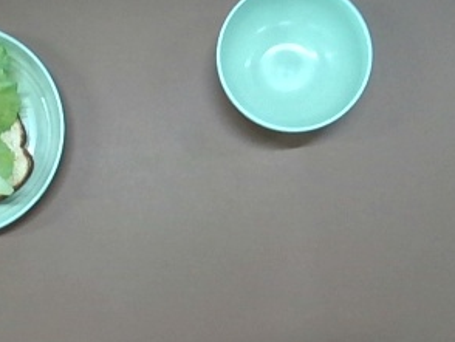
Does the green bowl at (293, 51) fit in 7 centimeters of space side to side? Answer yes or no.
no

